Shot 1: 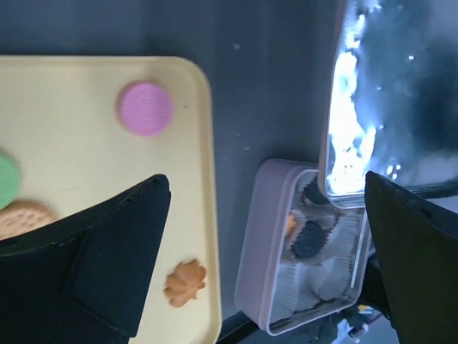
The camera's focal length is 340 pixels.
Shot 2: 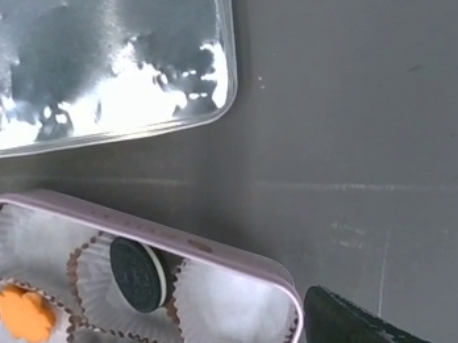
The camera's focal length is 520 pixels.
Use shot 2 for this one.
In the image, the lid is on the left.
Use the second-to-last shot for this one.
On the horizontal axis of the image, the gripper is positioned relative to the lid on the left.
